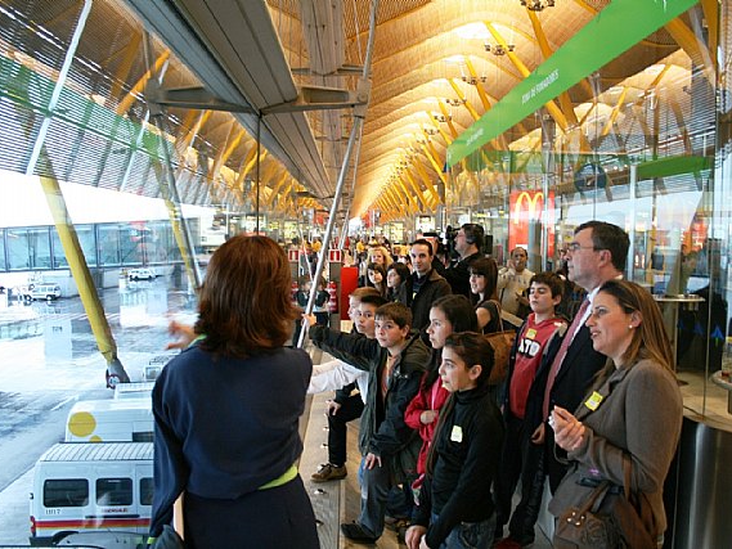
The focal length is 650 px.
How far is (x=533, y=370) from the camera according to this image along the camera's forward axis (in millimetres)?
3475

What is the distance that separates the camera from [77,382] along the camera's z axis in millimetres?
2023

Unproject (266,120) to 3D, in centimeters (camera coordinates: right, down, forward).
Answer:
(-56, -88, 370)

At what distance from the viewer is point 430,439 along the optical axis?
3147 mm

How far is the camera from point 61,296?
1822 millimetres

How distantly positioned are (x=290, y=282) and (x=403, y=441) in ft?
6.05

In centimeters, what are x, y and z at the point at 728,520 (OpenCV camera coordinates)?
(153, 104, 272)

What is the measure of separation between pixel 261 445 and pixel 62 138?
3.16 feet

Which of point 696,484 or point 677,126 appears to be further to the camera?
point 677,126

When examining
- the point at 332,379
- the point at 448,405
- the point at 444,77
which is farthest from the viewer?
the point at 444,77

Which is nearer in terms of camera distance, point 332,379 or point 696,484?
point 696,484

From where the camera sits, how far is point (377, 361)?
3.57m

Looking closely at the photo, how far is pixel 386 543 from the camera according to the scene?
12.2ft

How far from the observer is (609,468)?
2.07m

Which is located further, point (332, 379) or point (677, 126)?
point (677, 126)

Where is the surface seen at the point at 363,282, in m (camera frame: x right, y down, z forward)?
(-0.04, 0.13, 11.16)

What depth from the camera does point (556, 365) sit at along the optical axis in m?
3.13

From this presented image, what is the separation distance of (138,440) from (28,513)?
1.35 ft

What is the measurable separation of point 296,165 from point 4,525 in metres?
5.26

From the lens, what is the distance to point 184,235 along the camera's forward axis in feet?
9.84

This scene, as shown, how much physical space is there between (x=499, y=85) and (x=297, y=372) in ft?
73.0

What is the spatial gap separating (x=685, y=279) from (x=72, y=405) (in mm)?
4257

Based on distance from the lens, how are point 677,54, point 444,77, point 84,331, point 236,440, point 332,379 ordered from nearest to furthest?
point 236,440
point 84,331
point 332,379
point 677,54
point 444,77
